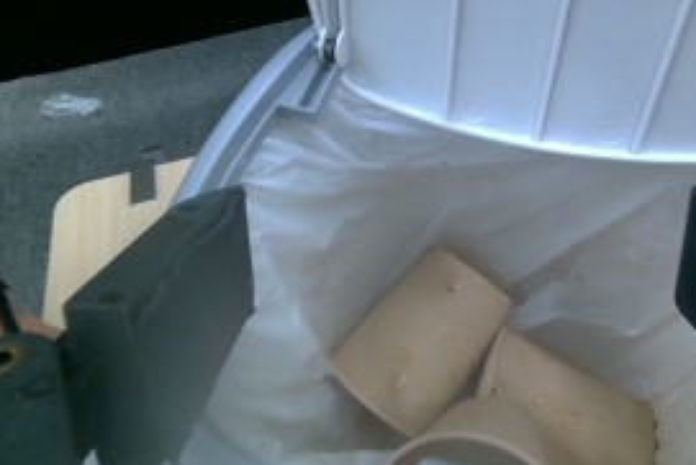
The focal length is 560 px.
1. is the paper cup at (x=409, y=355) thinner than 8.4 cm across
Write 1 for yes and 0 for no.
1
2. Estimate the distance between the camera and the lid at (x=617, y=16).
The depth is 16.2 cm.
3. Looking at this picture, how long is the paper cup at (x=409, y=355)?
It's about 8.2 cm long.
